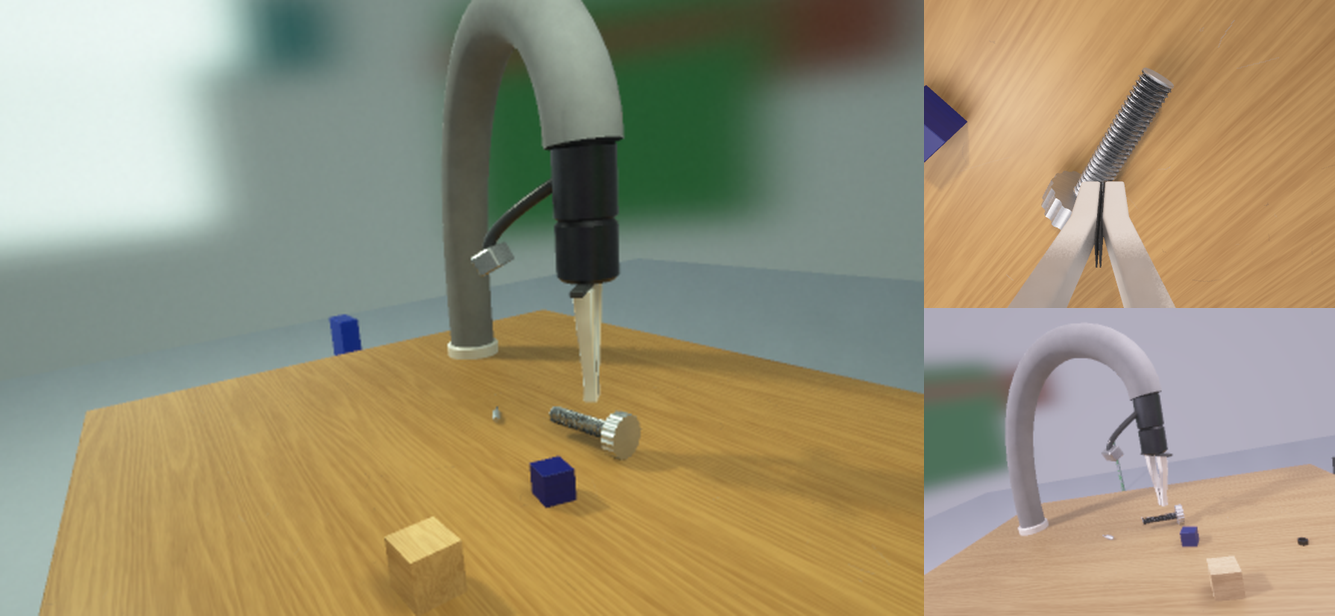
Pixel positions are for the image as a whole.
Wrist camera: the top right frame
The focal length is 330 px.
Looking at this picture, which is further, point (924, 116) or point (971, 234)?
point (971, 234)

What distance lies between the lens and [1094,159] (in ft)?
0.628

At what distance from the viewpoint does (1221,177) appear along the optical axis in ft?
0.768

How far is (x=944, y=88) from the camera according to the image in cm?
19.7

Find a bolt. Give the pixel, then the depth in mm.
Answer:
(1109,146), 185 mm

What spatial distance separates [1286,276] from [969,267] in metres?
0.261

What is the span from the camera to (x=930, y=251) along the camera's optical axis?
0.256m

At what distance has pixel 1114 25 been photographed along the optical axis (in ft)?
0.607

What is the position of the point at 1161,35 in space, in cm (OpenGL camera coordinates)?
(1.8, 6.7, -18.9)

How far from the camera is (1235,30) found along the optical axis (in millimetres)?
189

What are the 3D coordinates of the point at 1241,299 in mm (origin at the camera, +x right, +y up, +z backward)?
(97, -126, -292)

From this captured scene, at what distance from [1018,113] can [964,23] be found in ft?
0.191

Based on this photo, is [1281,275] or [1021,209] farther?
[1281,275]

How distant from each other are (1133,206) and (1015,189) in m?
0.085

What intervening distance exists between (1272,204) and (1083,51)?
172mm

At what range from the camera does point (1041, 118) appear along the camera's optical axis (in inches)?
8.22

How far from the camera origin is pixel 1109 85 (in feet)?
0.659
